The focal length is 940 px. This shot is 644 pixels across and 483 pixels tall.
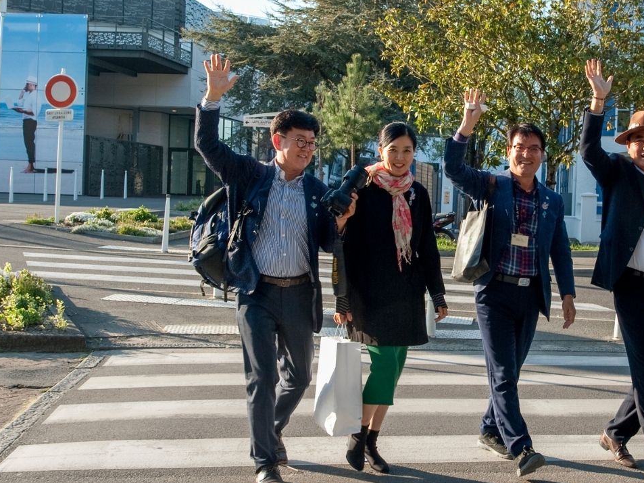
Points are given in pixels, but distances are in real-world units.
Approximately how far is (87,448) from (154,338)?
3.76m

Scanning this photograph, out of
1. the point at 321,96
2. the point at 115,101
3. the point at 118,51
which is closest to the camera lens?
the point at 321,96

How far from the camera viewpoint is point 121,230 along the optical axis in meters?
18.7

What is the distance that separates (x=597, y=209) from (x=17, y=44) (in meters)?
22.1

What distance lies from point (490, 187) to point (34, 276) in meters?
7.56

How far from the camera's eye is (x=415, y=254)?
4.69 meters

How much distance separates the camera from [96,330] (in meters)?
9.28

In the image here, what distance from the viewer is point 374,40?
27.5 meters

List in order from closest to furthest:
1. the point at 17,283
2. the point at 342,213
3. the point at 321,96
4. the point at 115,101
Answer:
the point at 342,213
the point at 17,283
the point at 321,96
the point at 115,101

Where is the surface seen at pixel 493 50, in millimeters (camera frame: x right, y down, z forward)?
(2944, -3282, 15796)

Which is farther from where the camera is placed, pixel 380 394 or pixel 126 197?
pixel 126 197

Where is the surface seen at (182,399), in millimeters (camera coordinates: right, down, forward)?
(-941, 1069, 6482)

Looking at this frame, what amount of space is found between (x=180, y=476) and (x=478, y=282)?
178 cm

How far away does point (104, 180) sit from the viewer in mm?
38736

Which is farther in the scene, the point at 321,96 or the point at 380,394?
the point at 321,96

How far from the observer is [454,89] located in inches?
650

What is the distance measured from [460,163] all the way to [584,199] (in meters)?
19.8

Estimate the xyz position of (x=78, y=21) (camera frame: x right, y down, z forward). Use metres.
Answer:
(-9.00, -8.14, 35.17)

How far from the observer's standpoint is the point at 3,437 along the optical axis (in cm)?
554

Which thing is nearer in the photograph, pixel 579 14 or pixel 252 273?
pixel 252 273

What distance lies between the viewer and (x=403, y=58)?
17.4 metres

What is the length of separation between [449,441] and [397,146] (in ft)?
6.24

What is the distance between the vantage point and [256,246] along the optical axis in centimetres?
456
